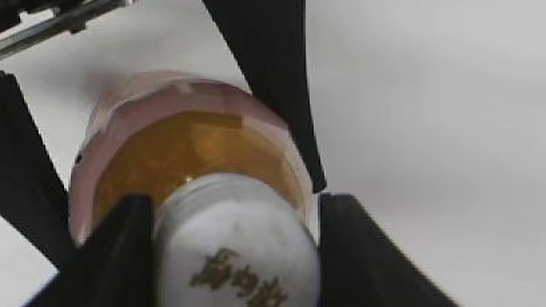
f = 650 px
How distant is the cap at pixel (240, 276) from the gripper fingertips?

Approx. 0.5 in

